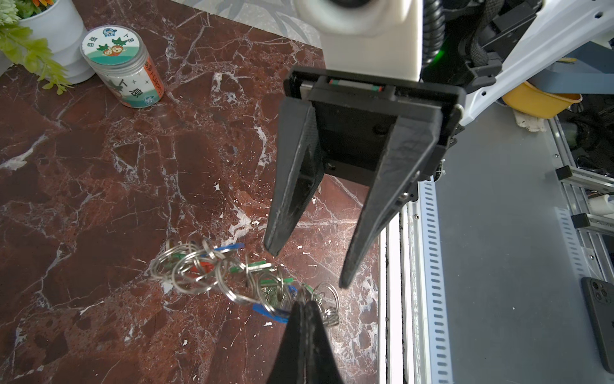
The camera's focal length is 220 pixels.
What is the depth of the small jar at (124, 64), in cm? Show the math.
Physical size: about 8.5 cm
Edge pixels: (103, 82), (146, 48)
Apparent size = sqrt((146 - 103)^2 + (82 - 48)^2) = 55 px
Depth = focal length * physical size / apparent size = 220 * 8.5 / 55 = 34.0 cm
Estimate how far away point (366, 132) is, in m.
0.124
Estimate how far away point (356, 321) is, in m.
0.353
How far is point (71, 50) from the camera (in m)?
0.345
